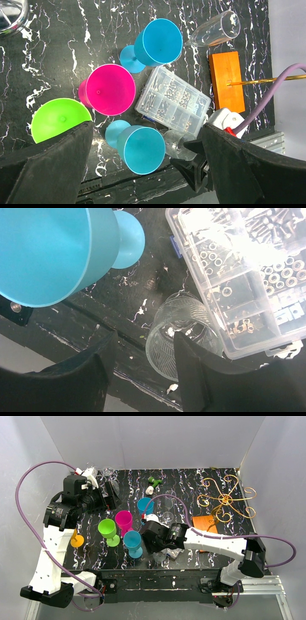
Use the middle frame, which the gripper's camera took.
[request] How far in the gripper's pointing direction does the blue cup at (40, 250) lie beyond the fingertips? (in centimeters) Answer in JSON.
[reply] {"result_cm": 5.1}
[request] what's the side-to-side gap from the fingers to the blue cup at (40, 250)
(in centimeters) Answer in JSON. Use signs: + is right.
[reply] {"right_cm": -8.3}
